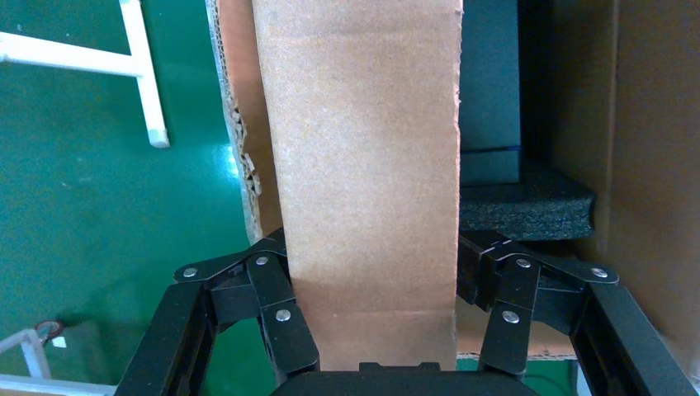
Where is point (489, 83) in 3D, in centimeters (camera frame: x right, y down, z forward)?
(16.6, -14.3, 43.0)

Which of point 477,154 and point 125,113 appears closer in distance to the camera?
point 477,154

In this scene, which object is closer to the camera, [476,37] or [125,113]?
[476,37]

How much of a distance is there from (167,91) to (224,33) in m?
1.102

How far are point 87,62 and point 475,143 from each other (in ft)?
3.508

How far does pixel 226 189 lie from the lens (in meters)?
1.250

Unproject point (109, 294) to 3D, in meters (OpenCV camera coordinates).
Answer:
(-1.043, 0.401, 1.536)

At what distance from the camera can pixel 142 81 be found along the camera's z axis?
1.180 metres

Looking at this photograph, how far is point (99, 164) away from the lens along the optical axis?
4.389 ft

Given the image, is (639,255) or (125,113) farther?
(125,113)

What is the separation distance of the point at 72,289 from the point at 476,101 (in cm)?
185.9

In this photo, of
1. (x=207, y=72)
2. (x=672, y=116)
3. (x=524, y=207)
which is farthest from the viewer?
(x=207, y=72)

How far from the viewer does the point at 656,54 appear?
0.838ft

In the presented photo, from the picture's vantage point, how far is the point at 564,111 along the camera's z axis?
0.421 m

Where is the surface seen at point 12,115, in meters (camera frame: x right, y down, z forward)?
(-1.292, -0.330, 1.362)

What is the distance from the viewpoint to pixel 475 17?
41.7cm

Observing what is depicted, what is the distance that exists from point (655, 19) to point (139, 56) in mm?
1321

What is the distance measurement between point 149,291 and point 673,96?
168.8 cm

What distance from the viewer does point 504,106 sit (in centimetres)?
43.2

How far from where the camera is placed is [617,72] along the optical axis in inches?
12.03

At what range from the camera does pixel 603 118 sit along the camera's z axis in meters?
0.333

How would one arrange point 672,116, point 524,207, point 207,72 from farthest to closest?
point 207,72, point 524,207, point 672,116

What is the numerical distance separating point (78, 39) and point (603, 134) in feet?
5.012
